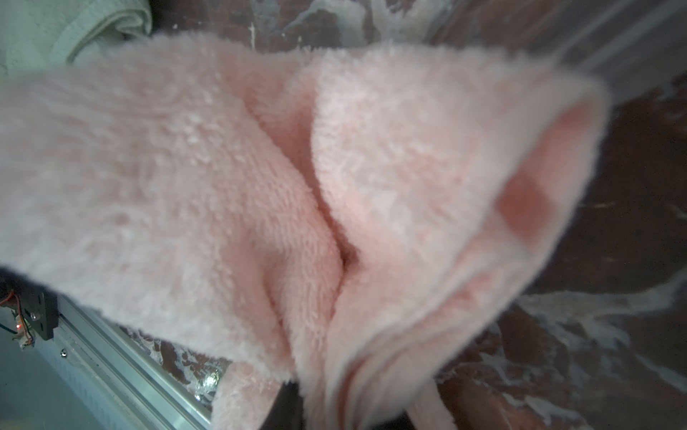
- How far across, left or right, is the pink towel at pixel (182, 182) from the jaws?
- 3.2 centimeters to the left
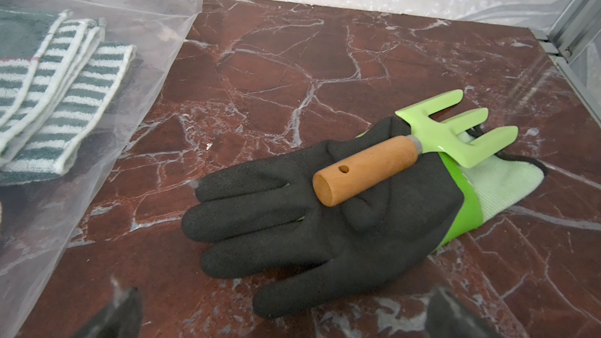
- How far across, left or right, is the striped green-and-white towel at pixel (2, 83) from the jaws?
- 22.8 centimeters to the left
